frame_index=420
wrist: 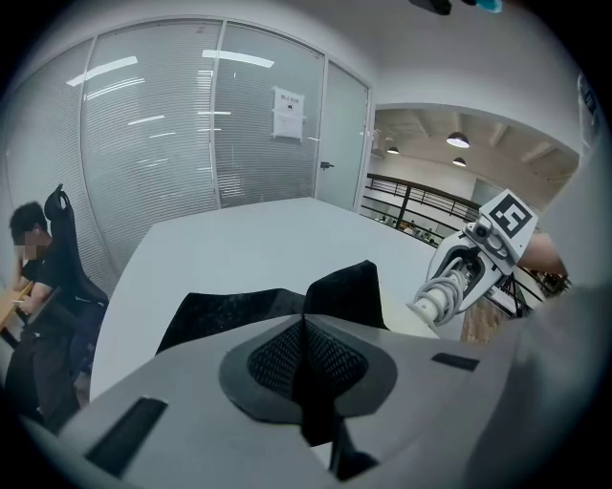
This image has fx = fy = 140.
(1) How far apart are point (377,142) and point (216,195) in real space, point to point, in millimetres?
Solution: Around 5063 mm.
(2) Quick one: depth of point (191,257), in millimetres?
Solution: Around 339 mm.
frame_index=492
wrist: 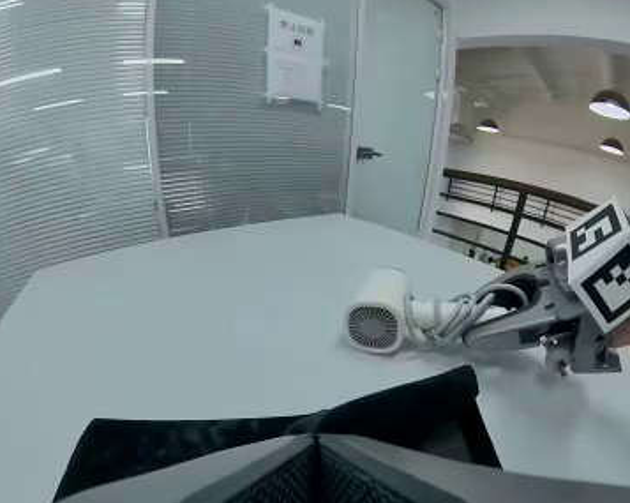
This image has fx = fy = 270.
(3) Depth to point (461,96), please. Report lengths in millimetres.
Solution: Around 4410 mm.
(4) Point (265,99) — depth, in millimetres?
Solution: Around 1188 mm.
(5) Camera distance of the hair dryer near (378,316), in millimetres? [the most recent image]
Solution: Around 279 mm.
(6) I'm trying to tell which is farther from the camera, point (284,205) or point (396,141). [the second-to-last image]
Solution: Point (396,141).
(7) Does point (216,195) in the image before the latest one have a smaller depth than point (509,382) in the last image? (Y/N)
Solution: N.
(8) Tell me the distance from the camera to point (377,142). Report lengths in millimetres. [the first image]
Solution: Around 3810 mm.
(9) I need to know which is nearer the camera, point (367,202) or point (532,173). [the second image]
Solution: Point (367,202).
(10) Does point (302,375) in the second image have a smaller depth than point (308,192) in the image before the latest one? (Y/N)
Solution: Y.
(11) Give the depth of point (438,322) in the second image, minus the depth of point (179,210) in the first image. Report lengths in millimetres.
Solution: -608 mm.
